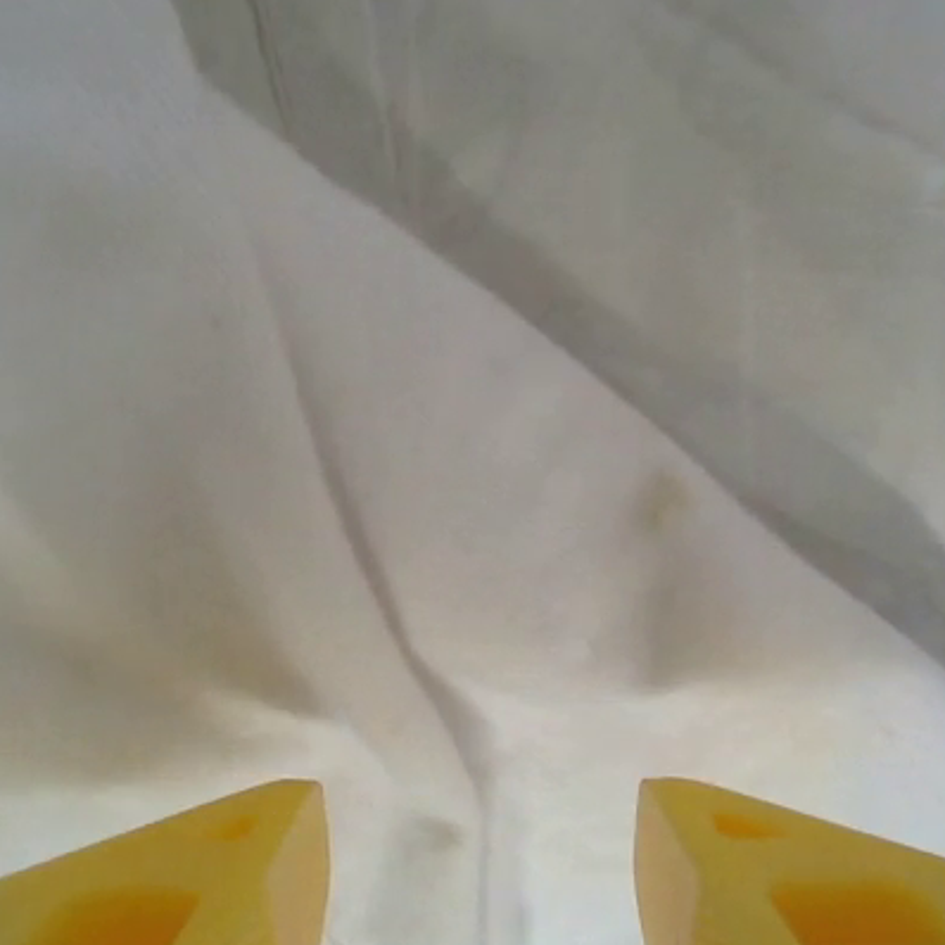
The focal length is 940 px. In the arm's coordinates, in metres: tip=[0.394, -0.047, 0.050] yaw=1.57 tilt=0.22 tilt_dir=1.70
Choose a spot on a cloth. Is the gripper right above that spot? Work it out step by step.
Cloth: pixel (150, 490)
Where the gripper would land: (428, 659)
Error right in the image ≈ -0.030 m
Error up in the image ≈ 0.027 m
Image right, in the arm's axes = (cos(yaw), sin(yaw)) = (cos(1.57), sin(1.57)) = (0.001, 1.000)
Image up, in the arm's axes = (-sin(yaw), cos(yaw)) = (-1.000, 0.001)
Move = error right * image right + error up * image up = -0.030 * (0.001, 1.000) + 0.027 * (-1.000, 0.001) = (-0.027, -0.030) m
Goal = tip + move = (0.394, -0.047) + (-0.027, -0.030) = (0.367, -0.077) m
Distance to move = sqrt((-0.027)^2 + (-0.030)^2) = 0.040 m
Lined up (within 0.02 m)? 0.040 >= 0.02, so no
